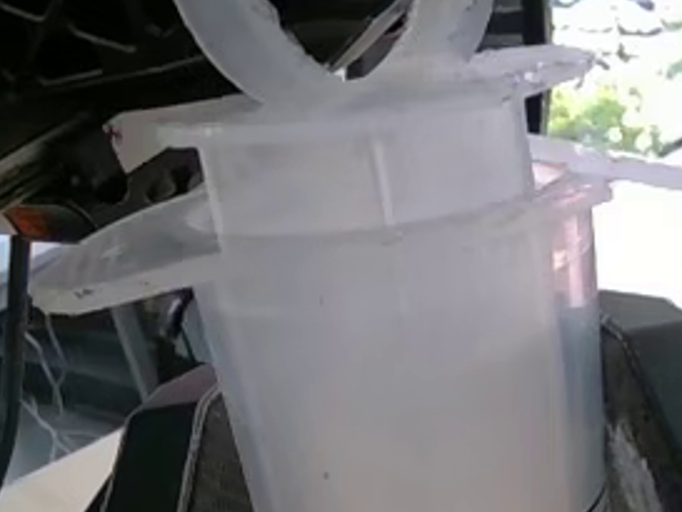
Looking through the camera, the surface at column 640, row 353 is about 8 centimeters away.
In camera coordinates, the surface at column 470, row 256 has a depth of 8 centimeters.
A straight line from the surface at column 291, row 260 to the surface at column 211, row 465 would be 2 centimeters long.
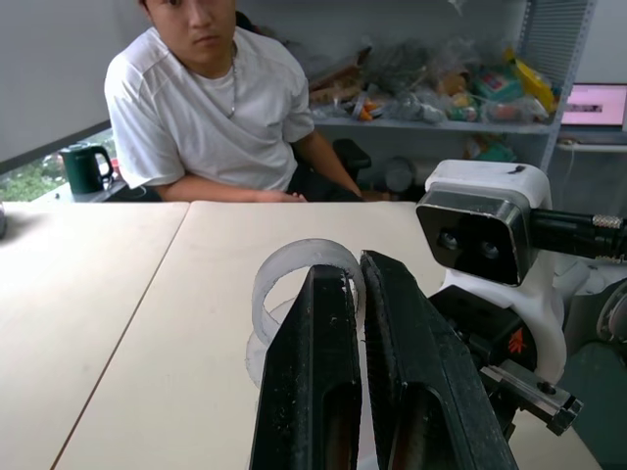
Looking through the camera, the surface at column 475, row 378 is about 6 centimeters away.
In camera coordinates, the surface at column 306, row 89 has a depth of 97 centimeters.
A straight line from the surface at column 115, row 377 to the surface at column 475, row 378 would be 34 centimeters long.
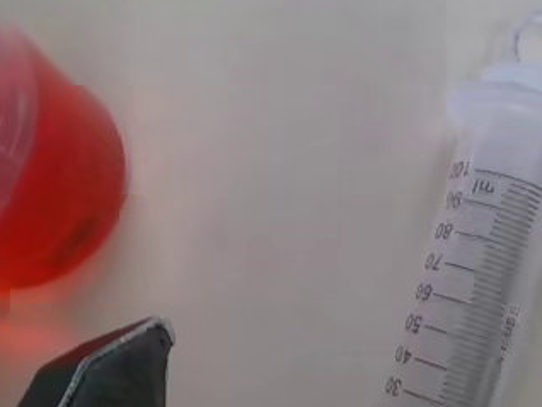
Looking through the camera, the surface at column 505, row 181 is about 17 centimeters away.
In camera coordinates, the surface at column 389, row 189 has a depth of 21 centimeters.
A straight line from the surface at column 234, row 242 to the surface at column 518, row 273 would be 9 centimeters long.
